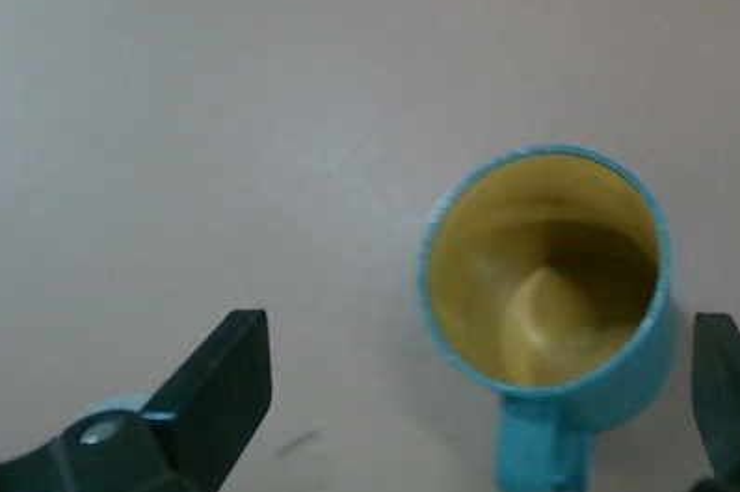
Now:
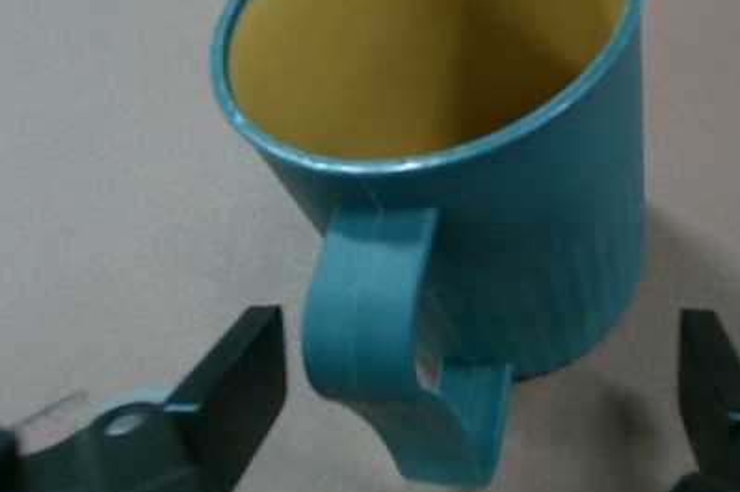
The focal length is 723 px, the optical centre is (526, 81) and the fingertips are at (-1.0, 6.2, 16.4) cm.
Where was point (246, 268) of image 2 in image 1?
[402, 343]
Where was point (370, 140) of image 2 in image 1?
[498, 308]
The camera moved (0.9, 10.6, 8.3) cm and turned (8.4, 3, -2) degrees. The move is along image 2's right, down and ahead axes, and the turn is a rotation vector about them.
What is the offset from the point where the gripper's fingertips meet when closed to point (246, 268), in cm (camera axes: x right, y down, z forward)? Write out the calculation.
Match in image 1: (402, 343)
Lens distortion: small
Without the rotation = (402, 343) rotated by (-8.4, -3, 2) degrees = (341, 469)
Disparity in y = 469 - 268 = 201 px
Pixels from centre = 469 - 81 = 388 px
Depth = (focal length * move down - pixels from centre * move ahead) / disparity = (723 * 10.6 - 388 * 8.3) / 201 = (7663.8 - 3220.4) / 201 = 4443.4 / 201 = 22.1 cm
Right of the camera = (x - centre x) * depth / focal length = (246 - 526) * 22.1 / 723 = -8.6 cm
Down from the camera = (y - centre y) * depth / focal length = (268 - 81) * 22.1 / 723 = 5.7 cm
Offset = (right, down, depth) - fingertips = (-8.6, 5.7, 22.1) - (-1.0, 6.2, 16.4) = (-7.6, -0.5, 5.7) cm
Between the fingers? no
